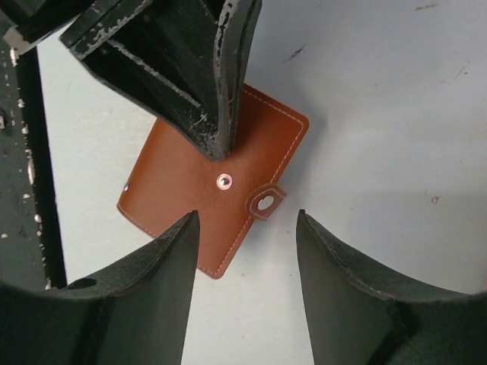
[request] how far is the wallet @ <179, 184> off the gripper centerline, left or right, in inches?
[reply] 1.5 inches left.
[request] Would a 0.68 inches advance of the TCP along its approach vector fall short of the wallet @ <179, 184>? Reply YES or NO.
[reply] YES.
